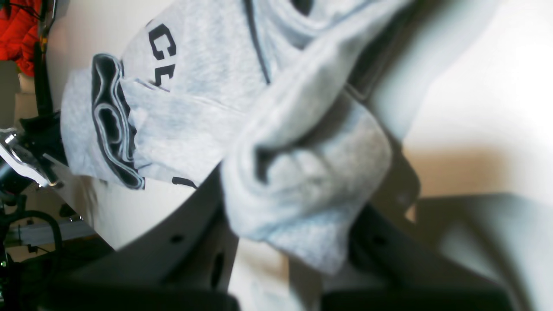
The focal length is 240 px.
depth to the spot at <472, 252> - 0.079 m
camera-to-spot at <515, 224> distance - 0.072 m
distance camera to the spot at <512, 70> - 0.072 m
